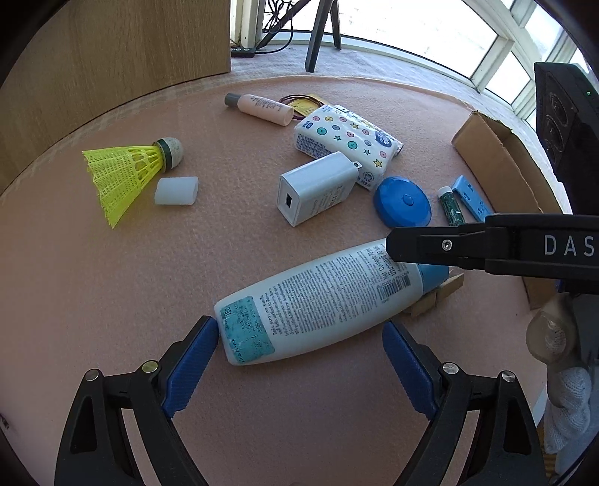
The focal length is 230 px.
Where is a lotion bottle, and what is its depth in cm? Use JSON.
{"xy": [318, 303], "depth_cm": 11.2}
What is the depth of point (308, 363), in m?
0.121
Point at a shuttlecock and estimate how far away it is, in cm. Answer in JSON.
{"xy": [124, 172], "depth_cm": 11.2}
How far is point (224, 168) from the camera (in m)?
0.165
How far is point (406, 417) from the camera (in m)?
0.113
